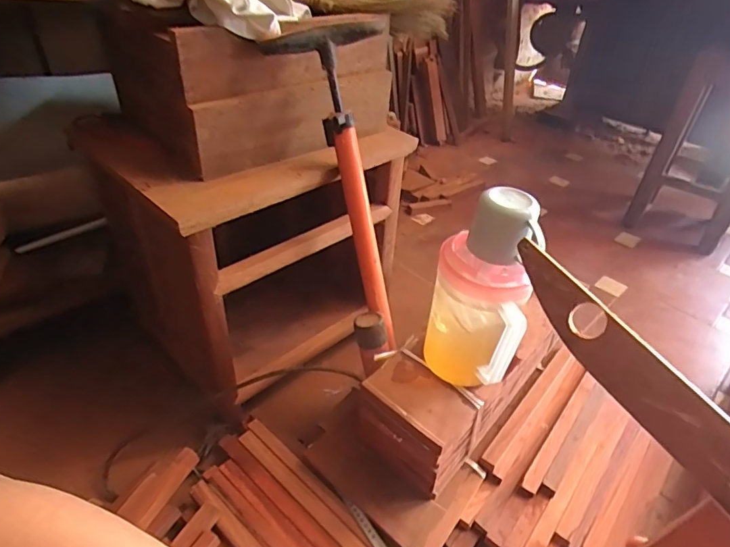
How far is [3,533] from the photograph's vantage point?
0.266 m

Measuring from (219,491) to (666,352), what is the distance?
110.4 centimetres

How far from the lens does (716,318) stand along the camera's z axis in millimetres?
1330

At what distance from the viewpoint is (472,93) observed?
2.405m

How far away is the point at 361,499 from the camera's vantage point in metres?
0.772

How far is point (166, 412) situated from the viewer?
933 mm

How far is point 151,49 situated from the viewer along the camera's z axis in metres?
0.718

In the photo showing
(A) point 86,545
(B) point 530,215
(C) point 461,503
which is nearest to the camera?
(A) point 86,545

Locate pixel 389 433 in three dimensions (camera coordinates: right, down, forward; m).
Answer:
(0.038, 0.245, 0.724)

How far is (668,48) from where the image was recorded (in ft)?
7.099

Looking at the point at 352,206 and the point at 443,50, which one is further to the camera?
the point at 443,50

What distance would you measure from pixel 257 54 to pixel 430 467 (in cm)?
64.1

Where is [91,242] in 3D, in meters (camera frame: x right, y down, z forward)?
(-0.607, -0.068, 1.060)

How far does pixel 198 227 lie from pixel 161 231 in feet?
0.789

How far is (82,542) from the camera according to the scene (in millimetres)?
277

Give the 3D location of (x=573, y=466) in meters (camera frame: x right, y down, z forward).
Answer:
(0.375, 0.347, 0.848)

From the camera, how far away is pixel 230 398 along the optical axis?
2.834 ft

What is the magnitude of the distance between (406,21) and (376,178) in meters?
0.277

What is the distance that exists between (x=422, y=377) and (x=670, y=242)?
1.354 metres

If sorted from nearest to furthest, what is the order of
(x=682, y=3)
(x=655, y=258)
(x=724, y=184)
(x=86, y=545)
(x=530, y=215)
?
(x=86, y=545) → (x=530, y=215) → (x=655, y=258) → (x=724, y=184) → (x=682, y=3)

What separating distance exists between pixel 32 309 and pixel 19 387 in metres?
0.184

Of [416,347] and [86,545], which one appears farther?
[416,347]

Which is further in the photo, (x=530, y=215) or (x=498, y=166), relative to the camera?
(x=498, y=166)
